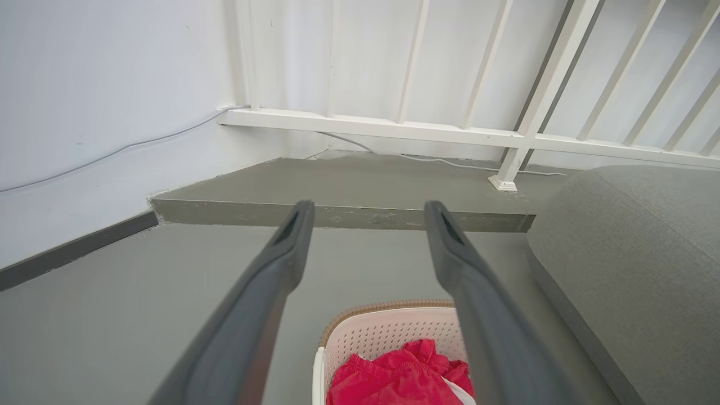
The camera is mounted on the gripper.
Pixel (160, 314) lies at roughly 51.7 cm from the camera.
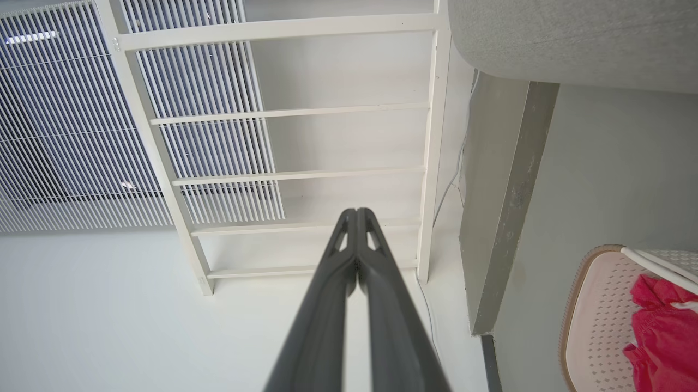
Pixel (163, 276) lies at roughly 96.0 cm from the camera.
